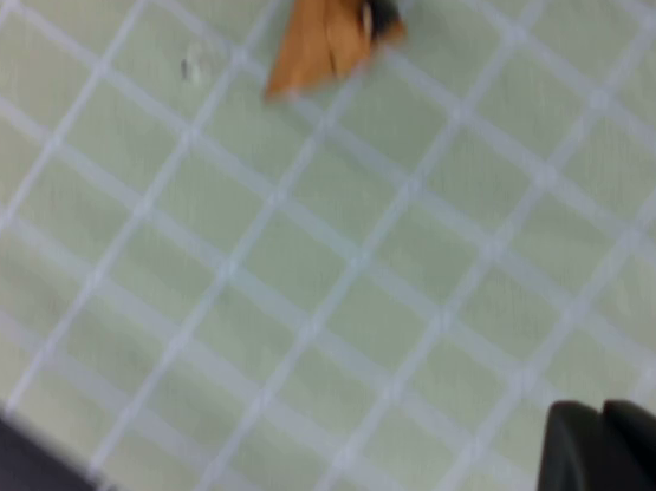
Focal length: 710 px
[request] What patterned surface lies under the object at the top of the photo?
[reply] a checked cloth-like surface
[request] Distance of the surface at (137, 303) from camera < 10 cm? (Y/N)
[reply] N
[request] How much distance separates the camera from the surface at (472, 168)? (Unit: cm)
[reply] 32.2
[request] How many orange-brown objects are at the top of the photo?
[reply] one
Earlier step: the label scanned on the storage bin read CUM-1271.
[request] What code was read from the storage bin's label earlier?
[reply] CUM-1271
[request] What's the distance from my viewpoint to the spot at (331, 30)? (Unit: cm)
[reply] 31.1
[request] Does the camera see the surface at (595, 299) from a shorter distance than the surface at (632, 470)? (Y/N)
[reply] N
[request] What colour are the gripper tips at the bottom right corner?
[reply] black
